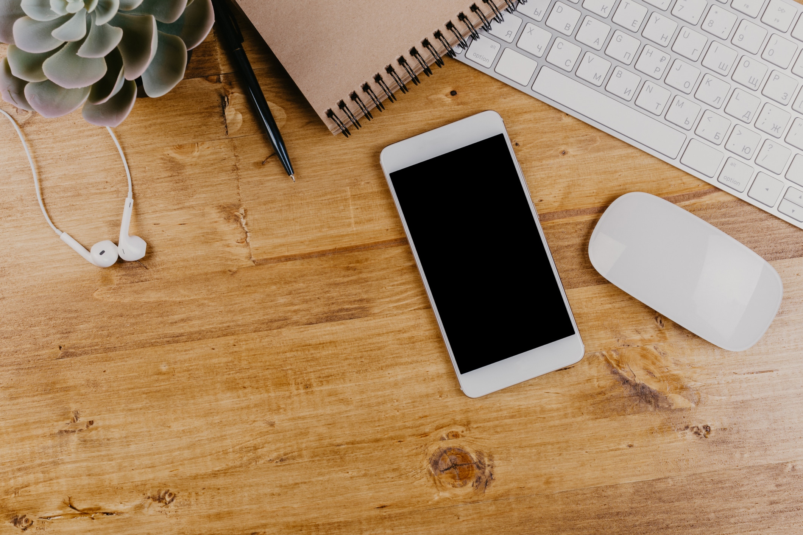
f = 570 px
<question>How much distance separates the camera from the white smartphone? In centimeters, please.</question>
<answer>32.1 centimetres</answer>
<question>Find the distance between the keyboard key seen at (609, 112) and the camera. In centimeters, please.</question>
<answer>32.0 centimetres</answer>
<question>How far off is the spot at (713, 113) from whoever took this picture? In centimeters, please.</question>
<answer>31.9 centimetres</answer>
<question>If you measured straight from the white smartphone seen at (481, 255) to the spot at (345, 12) with a ruler, what would you get? In centimeters, please.</question>
<answer>15.1 centimetres</answer>
<question>From where this photo was taken, how far away is the white computer mouse? In centimeters, please.</question>
<answer>31.6 centimetres</answer>
<question>Tell me the distance from the camera to the spot at (412, 149). In centimeters, please.</question>
<answer>32.4 centimetres</answer>
<question>Has the white earbud seen at (128, 241) got more than 20 centimetres of space between it and the camera? Write 1 for yes and 0 for no.</question>
<answer>1</answer>
<question>Please report the distance between the lens and the spot at (226, 207). In centimeters, please.</question>
<answer>32.7 centimetres</answer>
